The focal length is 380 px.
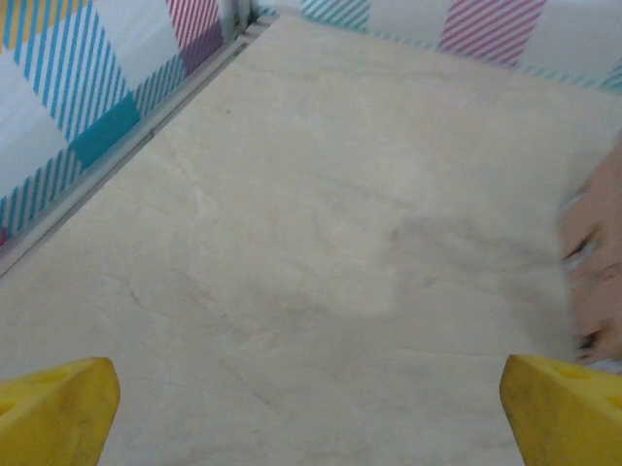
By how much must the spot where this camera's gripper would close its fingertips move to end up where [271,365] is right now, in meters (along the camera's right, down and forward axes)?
(-0.020, 0.041, 0.128)

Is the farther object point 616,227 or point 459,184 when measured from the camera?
point 459,184

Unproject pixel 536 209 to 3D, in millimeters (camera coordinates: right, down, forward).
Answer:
(175, -19, 287)

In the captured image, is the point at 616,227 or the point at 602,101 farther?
the point at 602,101

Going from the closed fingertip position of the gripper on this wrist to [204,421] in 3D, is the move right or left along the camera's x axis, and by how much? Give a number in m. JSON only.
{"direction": "left", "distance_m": 0.055}

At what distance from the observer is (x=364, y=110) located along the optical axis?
35.7cm

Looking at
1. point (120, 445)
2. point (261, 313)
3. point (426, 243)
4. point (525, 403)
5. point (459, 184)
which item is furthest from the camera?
point (459, 184)

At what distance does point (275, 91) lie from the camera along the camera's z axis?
0.37 meters

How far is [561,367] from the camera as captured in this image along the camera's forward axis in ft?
0.27

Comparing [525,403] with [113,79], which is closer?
[525,403]

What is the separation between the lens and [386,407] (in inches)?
8.16

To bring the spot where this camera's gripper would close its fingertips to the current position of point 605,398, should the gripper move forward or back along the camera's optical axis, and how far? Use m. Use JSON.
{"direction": "back", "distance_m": 0.024}

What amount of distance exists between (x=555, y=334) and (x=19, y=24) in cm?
42.7

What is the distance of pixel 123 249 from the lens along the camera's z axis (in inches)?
10.55

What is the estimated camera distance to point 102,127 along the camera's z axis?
376 mm

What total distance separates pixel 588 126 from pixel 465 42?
159mm

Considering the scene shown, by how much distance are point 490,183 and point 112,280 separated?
29.0 cm

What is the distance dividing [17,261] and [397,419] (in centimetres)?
27.2

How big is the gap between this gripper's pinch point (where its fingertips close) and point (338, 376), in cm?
13.4

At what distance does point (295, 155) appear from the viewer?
1.051 ft

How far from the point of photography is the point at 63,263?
0.26 meters

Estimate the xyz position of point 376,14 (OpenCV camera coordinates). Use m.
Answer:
(0.082, -0.255, 0.438)

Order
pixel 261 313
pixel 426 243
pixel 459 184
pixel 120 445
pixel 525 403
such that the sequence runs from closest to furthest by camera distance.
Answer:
1. pixel 525 403
2. pixel 120 445
3. pixel 261 313
4. pixel 426 243
5. pixel 459 184

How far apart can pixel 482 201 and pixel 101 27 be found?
1.186ft

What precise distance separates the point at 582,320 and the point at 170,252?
0.27 m

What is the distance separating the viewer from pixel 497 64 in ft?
1.35

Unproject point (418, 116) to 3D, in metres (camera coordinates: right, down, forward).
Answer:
(0.104, -0.110, 0.352)
